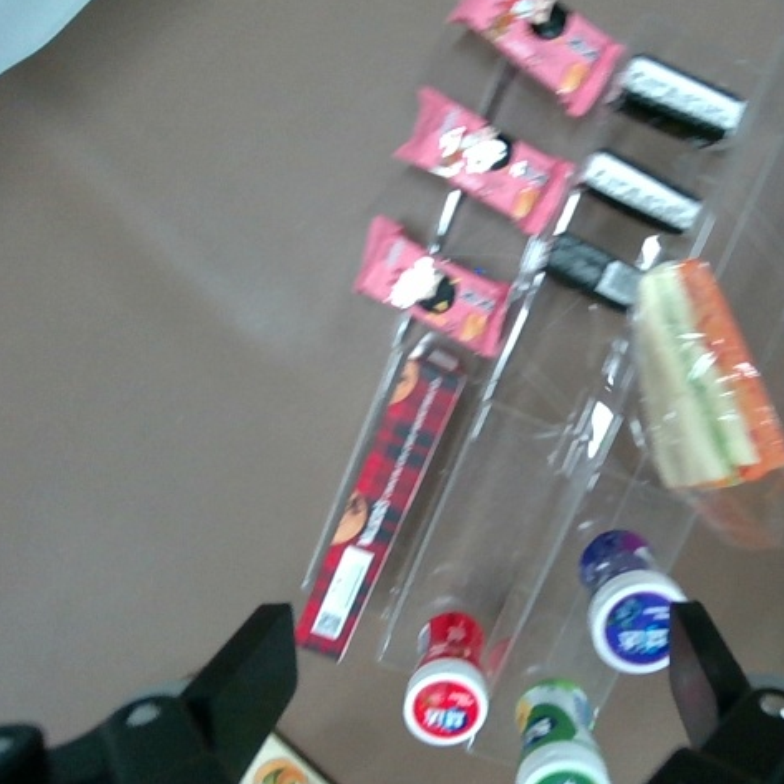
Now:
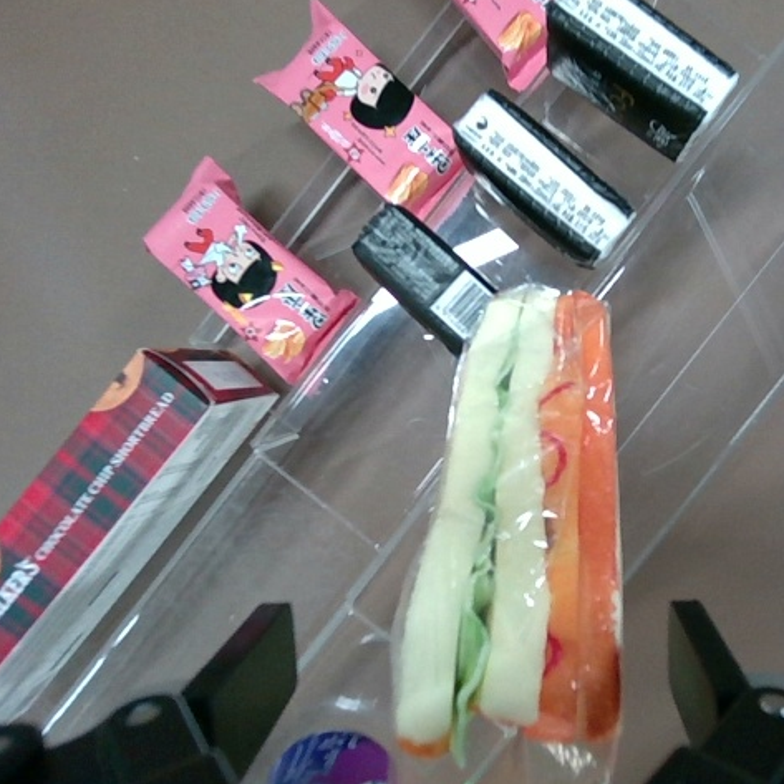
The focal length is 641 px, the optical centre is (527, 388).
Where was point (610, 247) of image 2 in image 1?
[691, 224]
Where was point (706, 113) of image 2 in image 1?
[727, 129]
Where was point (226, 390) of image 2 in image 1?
[455, 368]
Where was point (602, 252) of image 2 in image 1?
[687, 228]
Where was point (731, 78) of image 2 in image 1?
[740, 104]
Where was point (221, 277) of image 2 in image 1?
[422, 296]
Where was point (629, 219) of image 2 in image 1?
[699, 206]
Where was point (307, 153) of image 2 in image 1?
[428, 189]
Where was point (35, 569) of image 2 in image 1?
[387, 503]
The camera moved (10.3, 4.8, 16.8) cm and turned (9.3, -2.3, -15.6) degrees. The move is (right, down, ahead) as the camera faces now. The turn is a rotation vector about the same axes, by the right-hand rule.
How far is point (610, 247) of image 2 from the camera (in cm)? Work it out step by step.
Same point in image 1: (691, 224)
Lens distortion: small
With the camera's turn undone = (691, 224) rotated by (-9.3, 2.3, 15.6) degrees = (738, 381)
Parallax in y = 381 - 247 = 134 px
Pixels from centre = 381 - 388 = -7 px
Depth = (focal length · move down - pixels from centre · move ahead) / parallax = (641 · 4.8 - (-7) · 16.8) / 134 = (3076.8 - (-117.6)) / 134 = 3194.4 / 134 = 23.8 cm
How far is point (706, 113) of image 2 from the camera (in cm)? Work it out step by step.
Same point in image 1: (727, 129)
Lens distortion: small
With the camera's turn undone = (727, 129) rotated by (-9.3, 2.3, 15.6) degrees = (793, 303)
Parallax in y = 303 - 113 = 190 px
Pixels from centre = 303 - 388 = -85 px
Depth = (focal length · move down - pixels from centre · move ahead) / parallax = (641 · 4.8 - (-85) · 16.8) / 190 = (3076.8 - (-1428)) / 190 = 4504.8 / 190 = 23.7 cm
